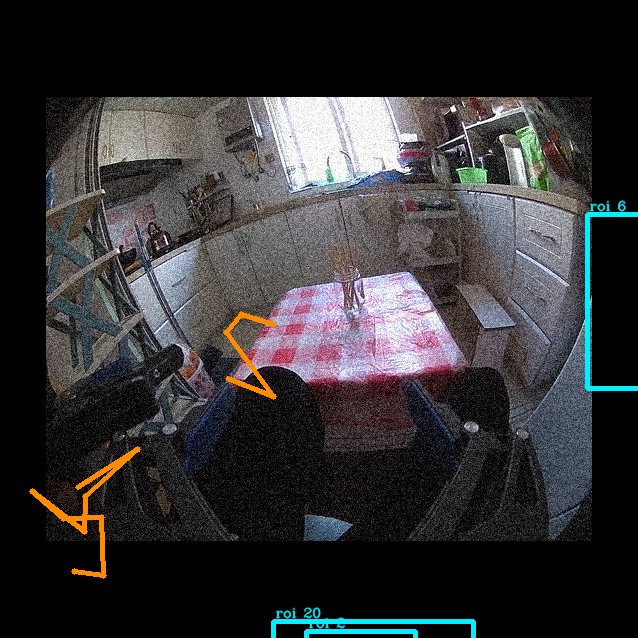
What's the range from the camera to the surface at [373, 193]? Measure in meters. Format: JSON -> {"value_m": 1.098}
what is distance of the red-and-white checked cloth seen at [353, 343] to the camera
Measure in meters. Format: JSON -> {"value_m": 0.485}
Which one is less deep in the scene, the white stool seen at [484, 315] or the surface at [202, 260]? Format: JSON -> {"value": "white stool seen at [484, 315]"}
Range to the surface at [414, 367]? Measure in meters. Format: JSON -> {"value_m": 0.373}
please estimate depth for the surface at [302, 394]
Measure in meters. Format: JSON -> {"value_m": 0.321}
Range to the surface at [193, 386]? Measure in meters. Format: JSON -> {"value_m": 0.814}
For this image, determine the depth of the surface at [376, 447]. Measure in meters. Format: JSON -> {"value_m": 0.641}
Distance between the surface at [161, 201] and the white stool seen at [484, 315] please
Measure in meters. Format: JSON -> {"value_m": 2.671}
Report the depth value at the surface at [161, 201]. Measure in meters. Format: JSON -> {"value_m": 1.365}
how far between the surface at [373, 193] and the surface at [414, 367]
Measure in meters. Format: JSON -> {"value_m": 1.169}
